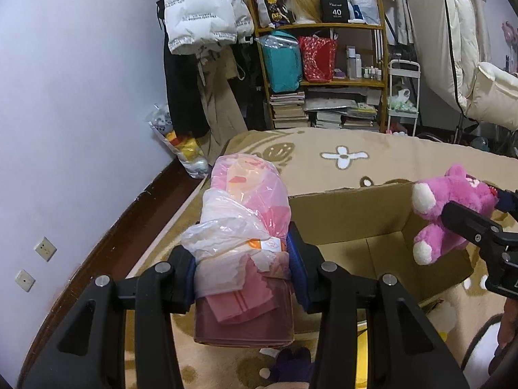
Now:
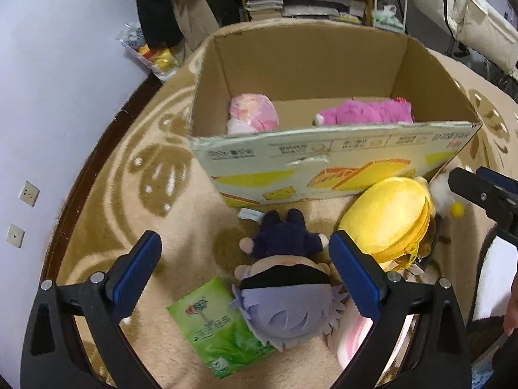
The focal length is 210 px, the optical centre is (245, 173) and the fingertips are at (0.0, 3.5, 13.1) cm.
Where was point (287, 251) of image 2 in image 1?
[293, 379]
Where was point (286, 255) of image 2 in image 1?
[293, 382]
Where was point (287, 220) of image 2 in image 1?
[297, 357]
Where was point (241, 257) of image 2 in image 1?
[259, 380]
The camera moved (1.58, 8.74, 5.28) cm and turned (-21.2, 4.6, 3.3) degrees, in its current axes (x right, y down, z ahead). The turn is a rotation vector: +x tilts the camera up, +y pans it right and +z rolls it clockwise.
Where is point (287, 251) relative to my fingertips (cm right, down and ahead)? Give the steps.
Match in image 1: (293, 379)
Lens distortion: too large to triangulate
Estimated depth: about 14.9 cm
Right of the camera: about 3.2 cm
Down from the camera: about 5.9 cm
Offset = (right, down, depth) - fingertips = (3.2, 5.9, 14.9) - (0.0, 3.5, 13.1) = (3.2, 2.4, 1.8) cm
Between the fingers? no
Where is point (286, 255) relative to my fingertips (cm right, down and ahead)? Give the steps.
Match in image 1: (293, 382)
Lens distortion: too large to triangulate
Estimated depth: about 14.5 cm
Right of the camera: about 3.1 cm
Down from the camera: about 6.1 cm
Offset = (right, down, depth) - fingertips = (3.1, 6.1, 14.5) - (0.0, 3.5, 13.1) = (3.1, 2.6, 1.4) cm
Between the fingers? no
